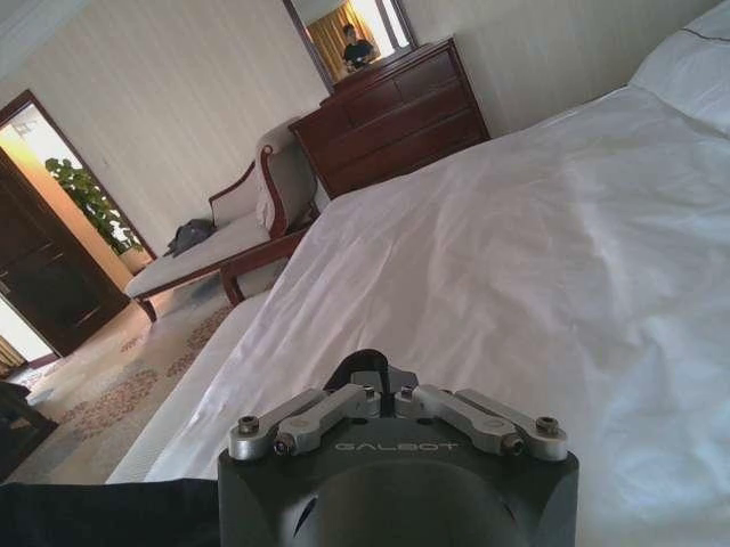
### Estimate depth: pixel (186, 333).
It's about 3.14 m away.

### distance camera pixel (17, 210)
Maybe 4.10 m.

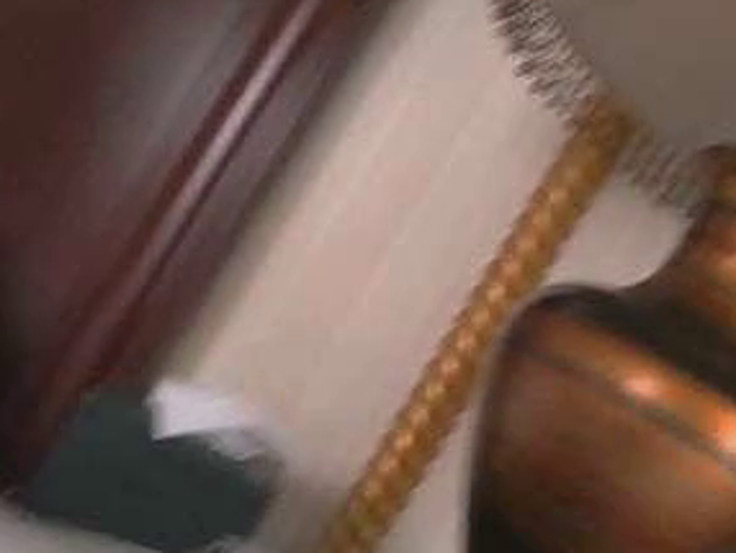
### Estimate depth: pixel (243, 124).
It's about 0.90 m away.

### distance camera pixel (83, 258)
Maybe 0.90 m.

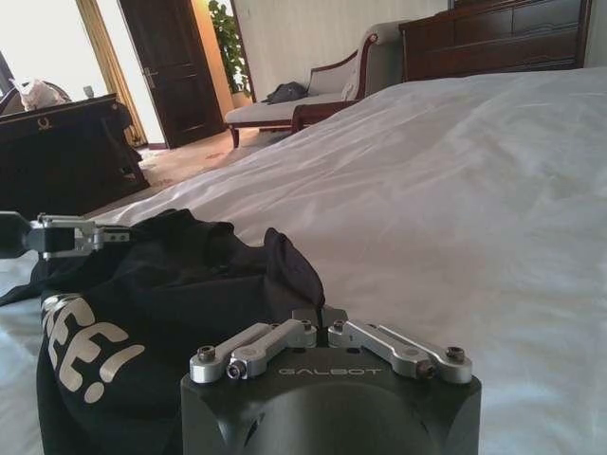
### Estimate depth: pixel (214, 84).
It's about 4.92 m away.

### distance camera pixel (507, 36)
Maybe 2.37 m.

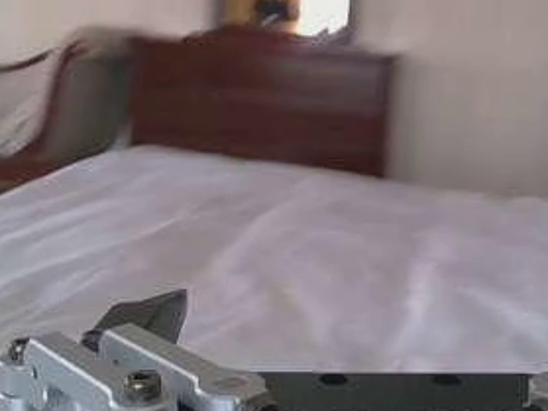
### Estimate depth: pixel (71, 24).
It's about 3.80 m away.

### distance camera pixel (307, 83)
Maybe 3.16 m.

